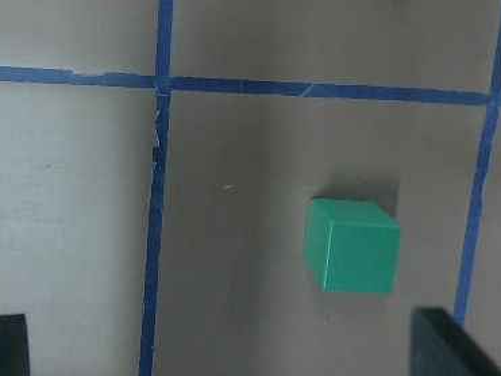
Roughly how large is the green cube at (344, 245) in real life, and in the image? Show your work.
Actual size ≈ 6.3 cm
Endpoints: (306, 243), (397, 249)
Size in the image = √((397 − 306)² + (249 − 243)²) = 91 px
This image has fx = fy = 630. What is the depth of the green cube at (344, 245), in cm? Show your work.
Depth = focal length × actual size / size in the image = 630 × 6.3 / 91 = 43.6 cm
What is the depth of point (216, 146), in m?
0.450
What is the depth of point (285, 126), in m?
0.450
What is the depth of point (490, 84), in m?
0.454
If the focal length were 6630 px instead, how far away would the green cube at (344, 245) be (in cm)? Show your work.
Depth = focal length × actual size / size in the image = 6630 × 6.3 / 91 = 459.0 cm
